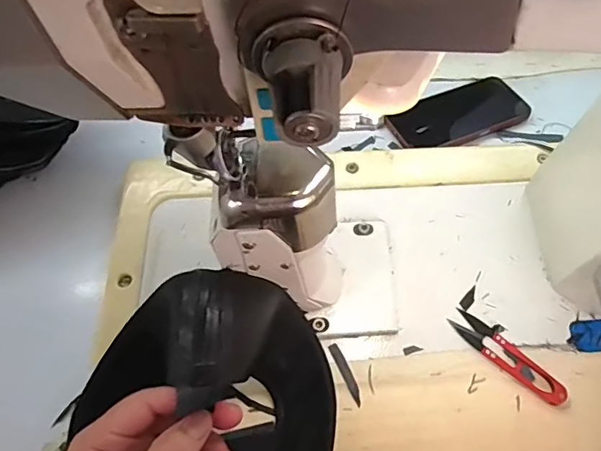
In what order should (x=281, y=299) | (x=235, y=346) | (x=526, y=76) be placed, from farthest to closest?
(x=526, y=76)
(x=281, y=299)
(x=235, y=346)

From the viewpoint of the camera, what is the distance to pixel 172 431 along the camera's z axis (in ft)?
0.956

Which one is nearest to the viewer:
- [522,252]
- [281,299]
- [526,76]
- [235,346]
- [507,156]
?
[235,346]

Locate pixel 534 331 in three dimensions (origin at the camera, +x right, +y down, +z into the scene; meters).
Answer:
(0.198, 0.089, 0.408)

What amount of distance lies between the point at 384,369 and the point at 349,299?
0.063 metres

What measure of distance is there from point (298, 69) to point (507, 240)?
362 millimetres

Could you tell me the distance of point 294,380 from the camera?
0.386 metres

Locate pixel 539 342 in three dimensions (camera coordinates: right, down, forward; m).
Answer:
(0.200, 0.097, 0.403)

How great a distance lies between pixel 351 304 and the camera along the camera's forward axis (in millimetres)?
424

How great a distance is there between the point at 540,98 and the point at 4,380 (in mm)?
590

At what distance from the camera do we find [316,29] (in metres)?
0.141

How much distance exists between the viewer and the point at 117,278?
462mm

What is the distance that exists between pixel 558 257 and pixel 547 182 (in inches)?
2.62

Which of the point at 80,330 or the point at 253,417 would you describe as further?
the point at 80,330

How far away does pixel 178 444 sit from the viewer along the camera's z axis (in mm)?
287

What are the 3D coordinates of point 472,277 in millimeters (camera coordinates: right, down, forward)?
(153, 45, 433)

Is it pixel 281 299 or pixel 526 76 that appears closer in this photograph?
pixel 281 299

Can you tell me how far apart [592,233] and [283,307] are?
0.238 meters

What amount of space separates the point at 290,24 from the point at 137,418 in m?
0.243

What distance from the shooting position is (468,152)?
0.498 meters

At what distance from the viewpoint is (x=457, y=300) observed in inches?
16.72

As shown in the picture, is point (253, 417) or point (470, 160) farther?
point (470, 160)

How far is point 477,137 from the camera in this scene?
529 mm
